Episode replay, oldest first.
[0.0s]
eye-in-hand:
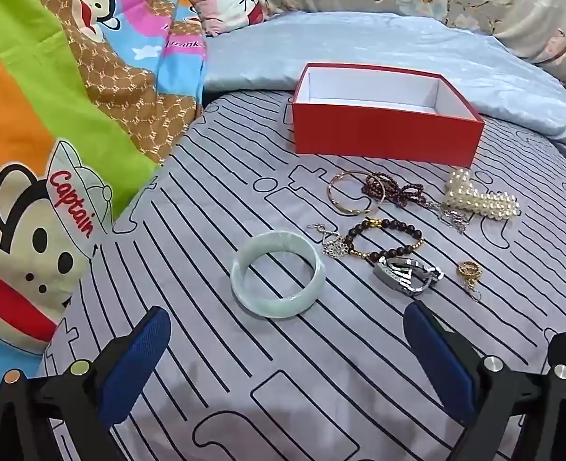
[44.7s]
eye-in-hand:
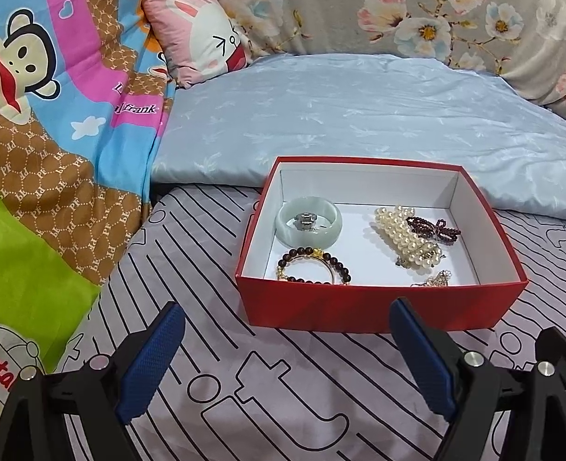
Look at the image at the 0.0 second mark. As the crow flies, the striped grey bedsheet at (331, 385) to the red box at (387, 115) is 10.4 inches.
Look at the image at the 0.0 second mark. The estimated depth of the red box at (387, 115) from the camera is 10.9 inches.
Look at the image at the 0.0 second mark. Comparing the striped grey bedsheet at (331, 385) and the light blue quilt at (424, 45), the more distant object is the light blue quilt.
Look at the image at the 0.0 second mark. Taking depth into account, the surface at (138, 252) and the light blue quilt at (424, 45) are 35.2 inches apart.
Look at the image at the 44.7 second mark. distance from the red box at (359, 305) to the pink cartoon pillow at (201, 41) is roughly 33.6 inches
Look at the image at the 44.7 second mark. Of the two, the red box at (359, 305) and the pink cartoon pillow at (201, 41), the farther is the pink cartoon pillow.
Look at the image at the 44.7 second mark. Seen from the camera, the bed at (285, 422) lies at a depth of 6.7 inches.
